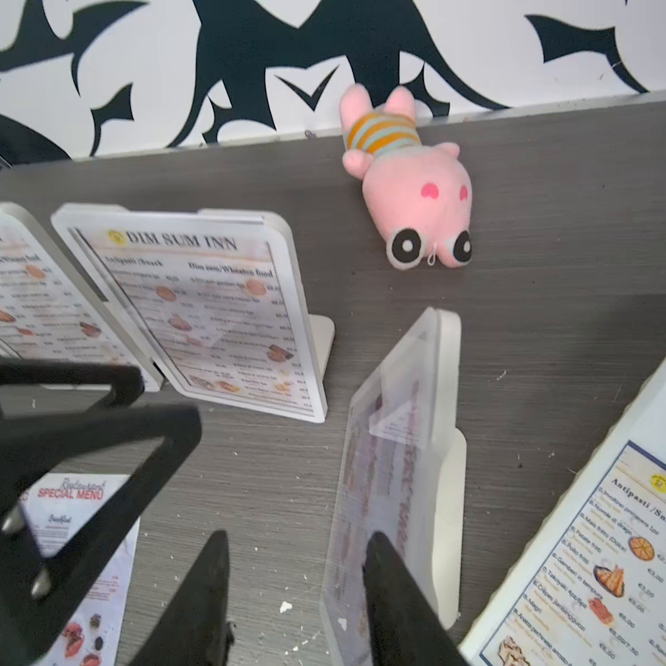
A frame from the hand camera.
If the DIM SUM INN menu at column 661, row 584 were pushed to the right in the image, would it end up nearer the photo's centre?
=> No.
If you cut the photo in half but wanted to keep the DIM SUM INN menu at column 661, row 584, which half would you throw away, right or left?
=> Left.
